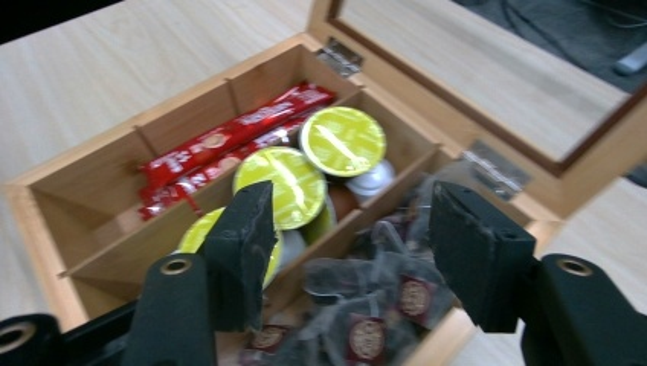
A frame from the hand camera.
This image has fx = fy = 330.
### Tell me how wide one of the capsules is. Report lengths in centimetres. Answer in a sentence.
I'd estimate 5.5 cm.

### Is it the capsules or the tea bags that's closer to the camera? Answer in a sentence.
The nearer one is the tea bags.

